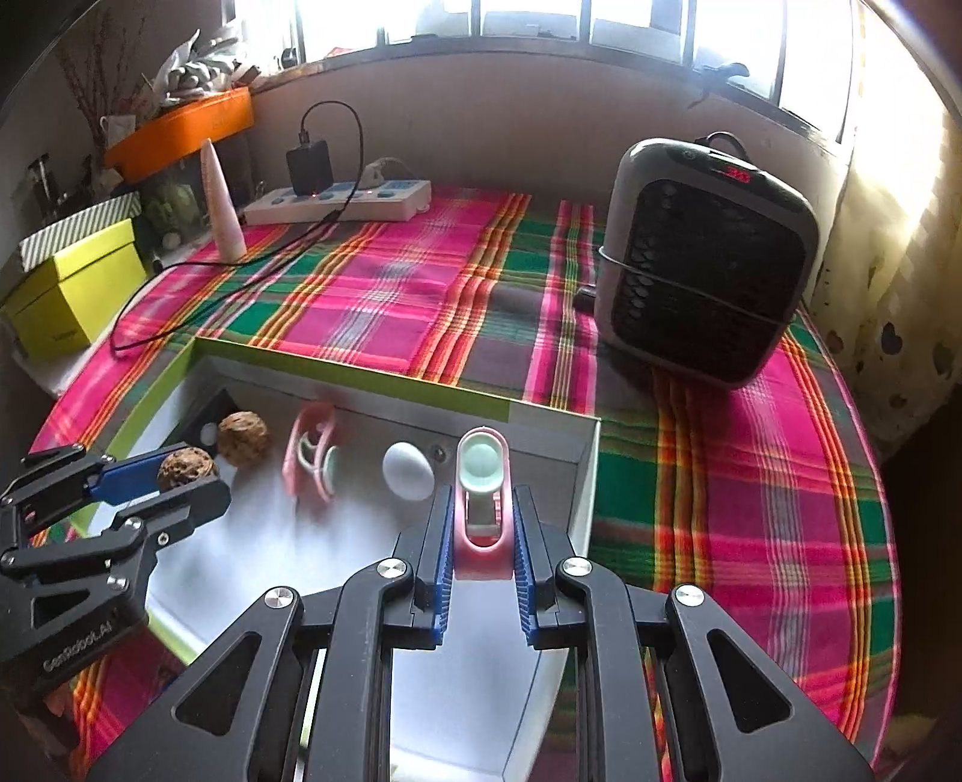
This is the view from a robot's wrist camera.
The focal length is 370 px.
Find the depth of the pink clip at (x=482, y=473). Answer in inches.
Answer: 4.5 inches
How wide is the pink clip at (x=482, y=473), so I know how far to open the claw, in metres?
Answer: 0.017 metres
